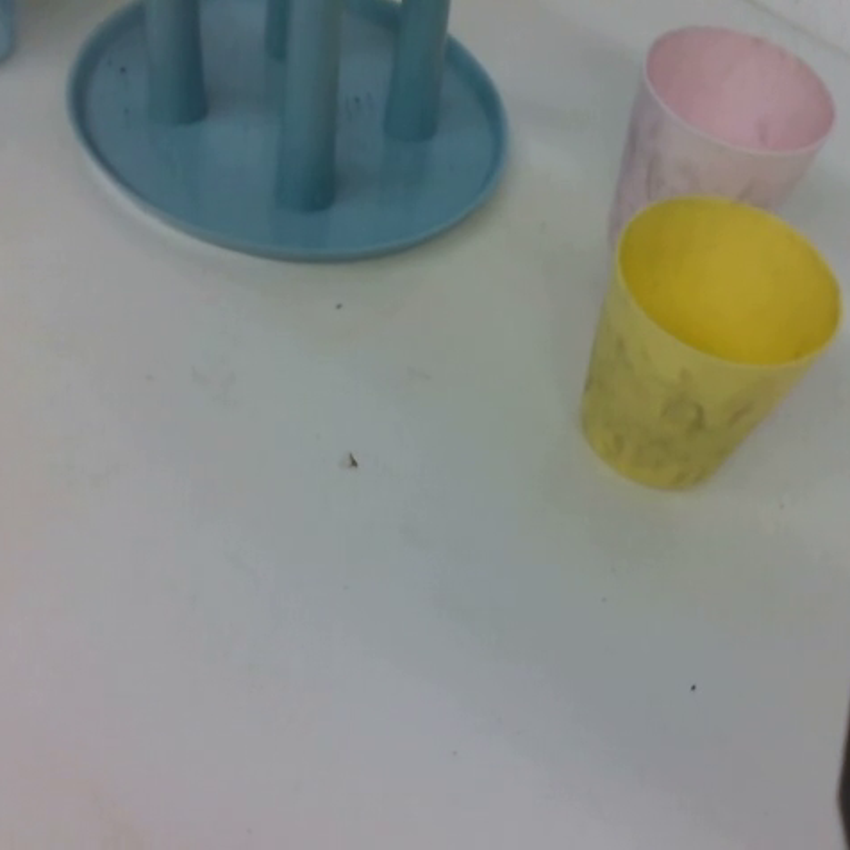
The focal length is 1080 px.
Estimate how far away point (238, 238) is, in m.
0.429
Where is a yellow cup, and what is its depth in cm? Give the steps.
Pixel: (724, 300)
Edges: (592, 444), (781, 221)
Span in the image = sqrt((781 - 592)^2 + (444 - 221)^2) = 292 px
Physical span: about 10.2 cm
Depth = focal length * physical span / span in the image = 1080 * 10.2 / 292 = 37.7 cm
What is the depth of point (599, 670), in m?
0.354
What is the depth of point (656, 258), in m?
0.382
